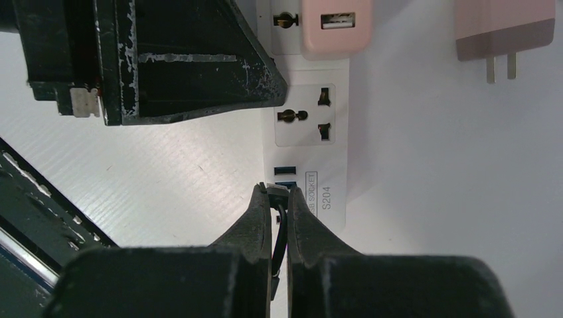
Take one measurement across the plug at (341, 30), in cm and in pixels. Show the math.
True size ~ 2.5 cm
Opposite edges: (302, 30), (371, 30)
Apparent size = 371 - 302 = 69 px
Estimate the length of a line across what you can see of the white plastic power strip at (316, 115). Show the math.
True size ~ 4.7 cm
Opposite edges: (262, 118), (348, 114)
Apparent size = sqrt((348 - 262)**2 + (118 - 114)**2) = 86 px
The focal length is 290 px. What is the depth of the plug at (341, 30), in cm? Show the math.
Distance = focal length * true size / apparent size = 290 * 2.5 / 69 = 10.5 cm
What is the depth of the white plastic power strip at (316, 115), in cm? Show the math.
Distance = focal length * true size / apparent size = 290 * 4.7 / 86 = 15.8 cm
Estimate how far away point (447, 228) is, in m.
0.21
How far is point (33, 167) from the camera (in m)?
0.19
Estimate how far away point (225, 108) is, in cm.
12.8
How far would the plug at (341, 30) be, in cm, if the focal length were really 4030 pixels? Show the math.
Distance = focal length * true size / apparent size = 4030 * 2.5 / 69 = 146.0 cm
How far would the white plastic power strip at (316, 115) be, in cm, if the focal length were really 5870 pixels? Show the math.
Distance = focal length * true size / apparent size = 5870 * 4.7 / 86 = 320.8 cm
